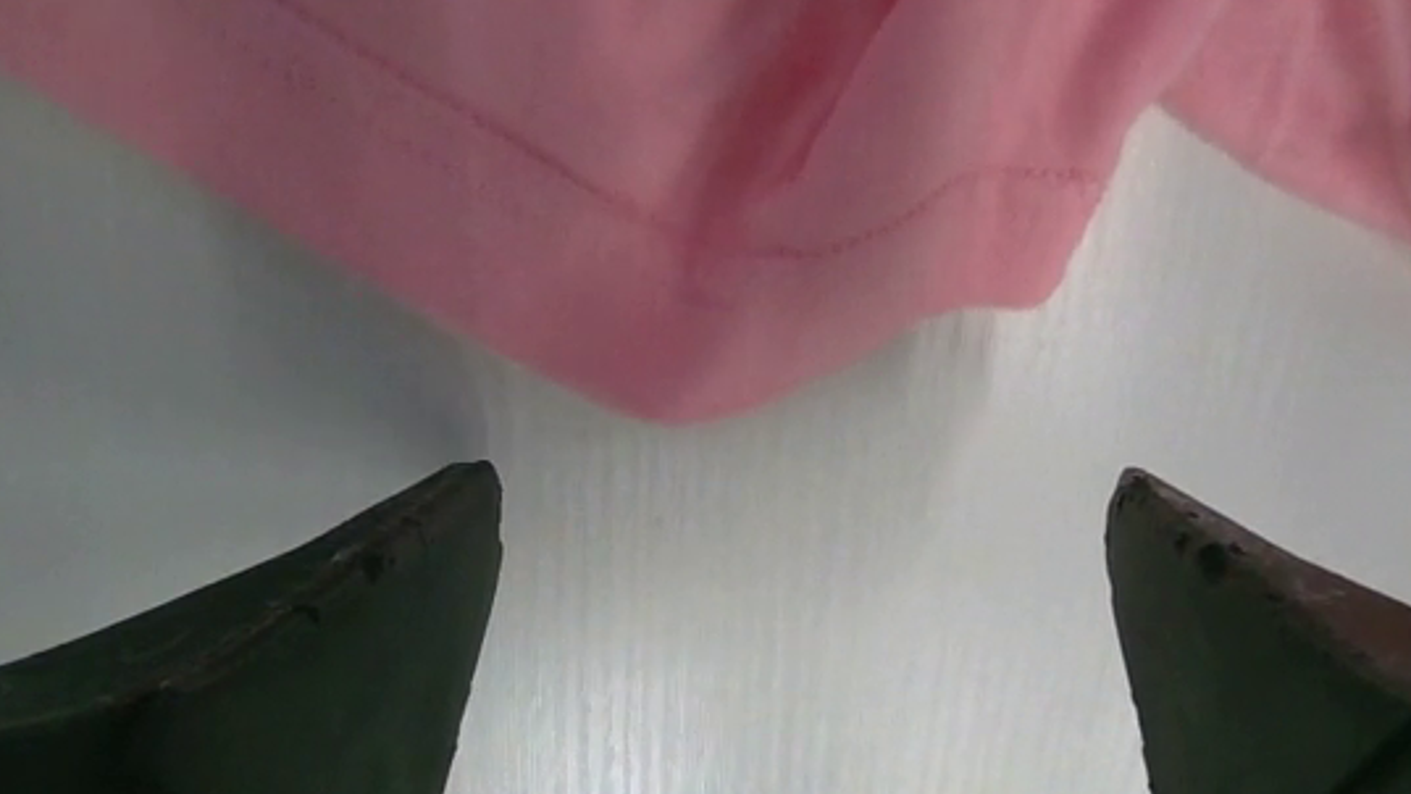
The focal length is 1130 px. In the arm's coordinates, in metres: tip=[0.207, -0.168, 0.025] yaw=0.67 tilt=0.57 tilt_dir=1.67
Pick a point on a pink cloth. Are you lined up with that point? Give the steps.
Pink cloth: pixel (660, 11)
Spot straight below the gripper: (753, 428)
Error right in the picture ≈ -0.012 m
Error up in the picture ≈ 0.059 m
Picture right, in the arm's axes = (cos(yaw), sin(yaw)) = (cos(0.67), sin(0.67)) = (0.784, 0.621)
Picture up, in the arm's axes = (-sin(yaw), cos(yaw)) = (-0.621, 0.784)
Move = error right * picture right + error up * picture up = -0.012 * (0.784, 0.621) + 0.059 * (-0.621, 0.784) = (-0.046, 0.039) m
New position = tip + move = (0.207, -0.168) + (-0.046, 0.039) = (0.161, -0.129) m
Distance to move = sqrt((-0.046)^2 + 0.039^2) = 0.060 m
Lined up (within 0.02 m)? 0.060 >= 0.02, so no
